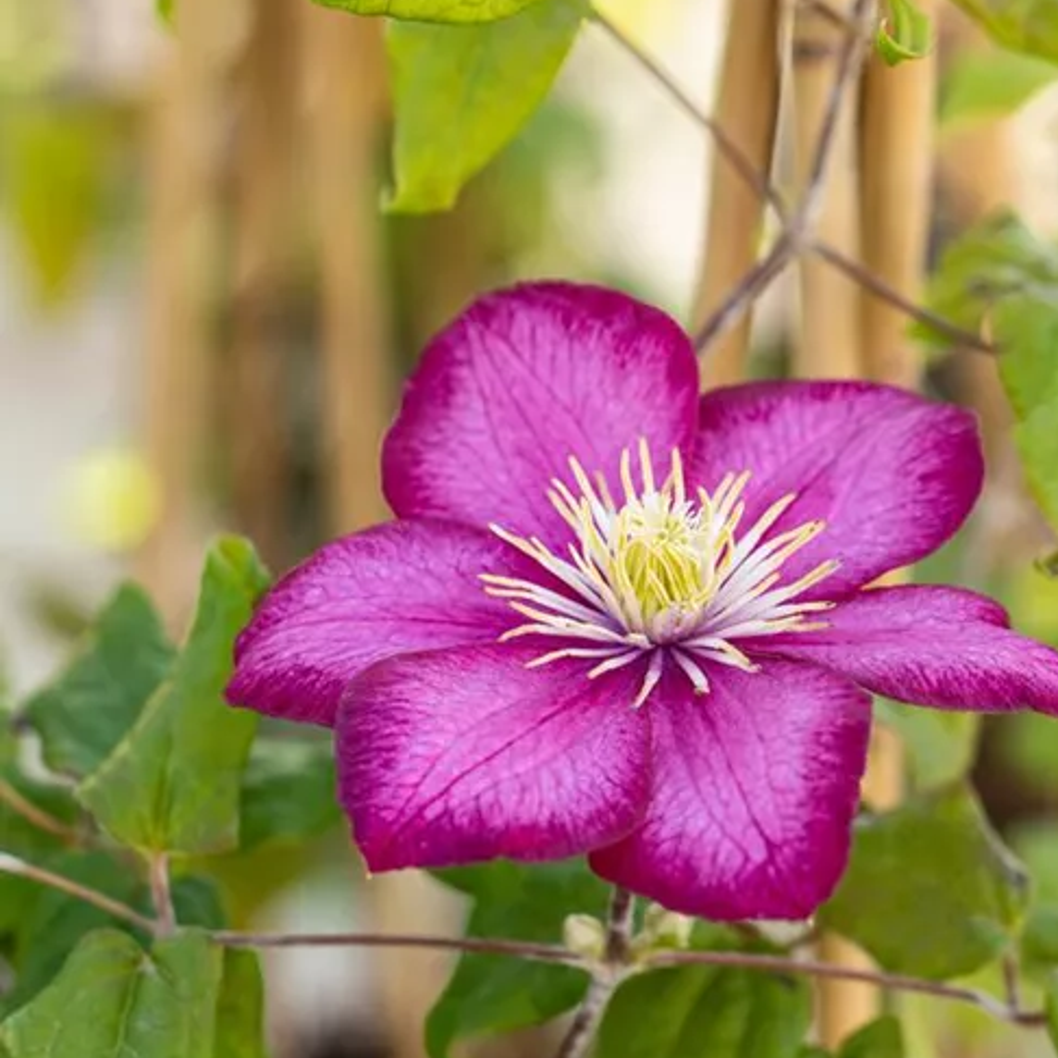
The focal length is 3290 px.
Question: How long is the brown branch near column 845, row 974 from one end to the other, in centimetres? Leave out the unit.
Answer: 6.0

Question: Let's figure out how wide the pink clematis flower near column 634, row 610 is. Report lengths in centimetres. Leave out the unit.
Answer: 11.7

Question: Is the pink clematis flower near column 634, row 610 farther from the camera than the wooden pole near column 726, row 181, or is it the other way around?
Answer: wooden pole

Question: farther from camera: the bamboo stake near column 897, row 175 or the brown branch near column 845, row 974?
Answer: bamboo stake

